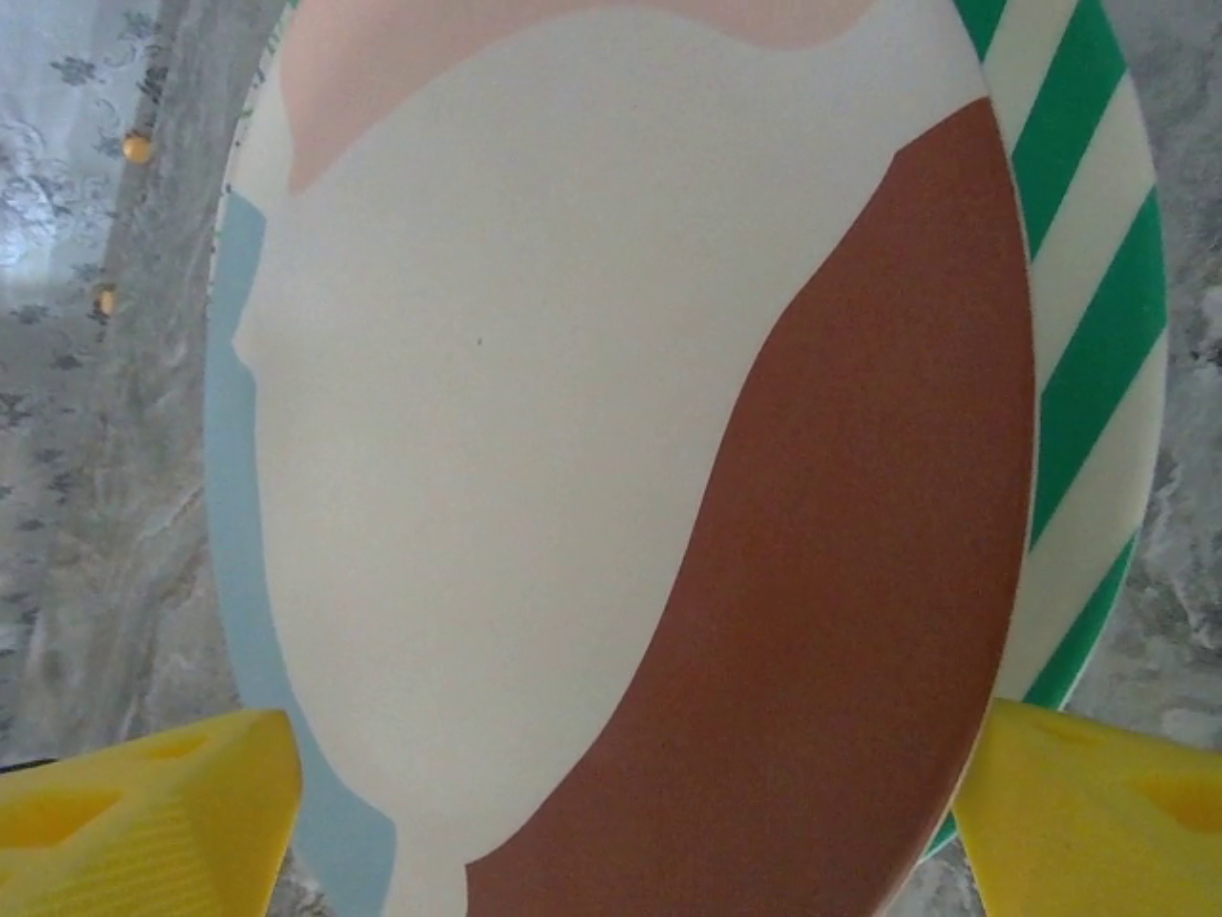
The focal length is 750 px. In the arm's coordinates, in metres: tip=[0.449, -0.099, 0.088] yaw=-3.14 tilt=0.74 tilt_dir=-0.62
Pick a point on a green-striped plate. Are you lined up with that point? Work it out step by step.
Green-striped plate: at (1091, 323)
Spot straight below the gripper: (738, 673)
Error right in the picture: about 0.047 m
Error up in the picture: about 0.050 m
Picture right, in the arm's axes = (cos(yaw), sin(yaw)) = (cos(-3.14), sin(-3.14)) = (-1.000, -0.002)
Picture up, in the arm's axes = (-sin(yaw), cos(yaw)) = (0.002, -1.000)
Move = error right * picture right + error up * picture up = 0.047 * (-1.000, -0.002) + 0.050 * (0.002, -1.000) = (-0.047, -0.050) m
New position = tip + move = (0.449, -0.099) + (-0.047, -0.050) = (0.402, -0.149) m
Distance to move = sqrt((-0.047)^2 + (-0.050)^2) = 0.069 m
Lined up (within 0.02 m)? 0.069 >= 0.02, so no
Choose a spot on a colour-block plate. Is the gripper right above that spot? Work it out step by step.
Colour-block plate: at (632, 381)
Spot straight below the gripper: (738, 673)
Error right in the picture: about -0.029 m
Error up in the picture: about 0.048 m
Picture right, in the arm's axes = (cos(yaw), sin(yaw)) = (cos(-3.14), sin(-3.14)) = (-1.000, -0.002)
Picture up, in the arm's axes = (-sin(yaw), cos(yaw)) = (0.002, -1.000)
Move = error right * picture right + error up * picture up = -0.029 * (-1.000, -0.002) + 0.048 * (0.002, -1.000) = (0.029, -0.048) m
New position = tip + move = (0.449, -0.099) + (0.029, -0.048) = (0.478, -0.147) m
Distance to move = sqrt(0.029^2 + (-0.048)^2) = 0.056 m
Lined up (within 0.02 m)? 0.056 >= 0.02, so no
